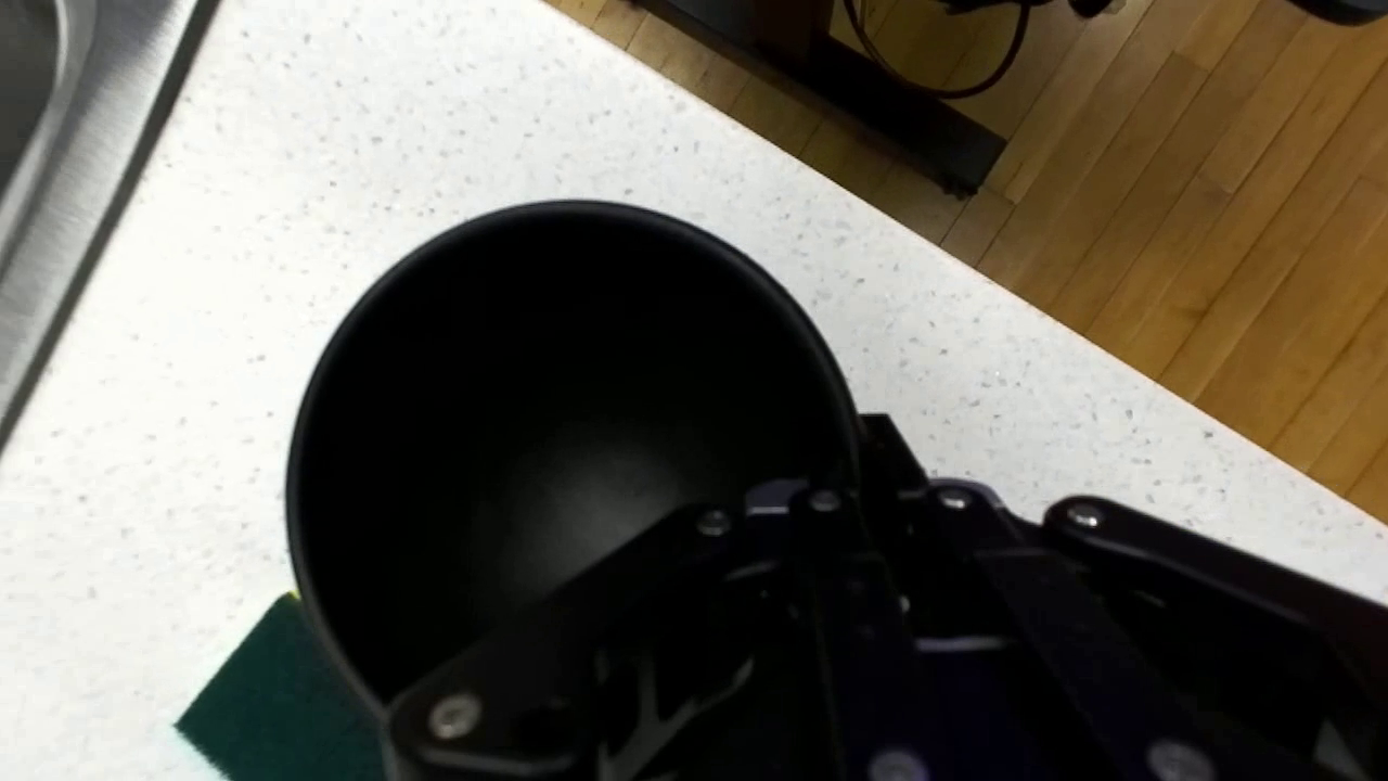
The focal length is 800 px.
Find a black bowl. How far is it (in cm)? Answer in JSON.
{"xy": [576, 378], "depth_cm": 19.9}
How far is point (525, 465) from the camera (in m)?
0.201
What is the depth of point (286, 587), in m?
0.311
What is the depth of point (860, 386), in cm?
28.8
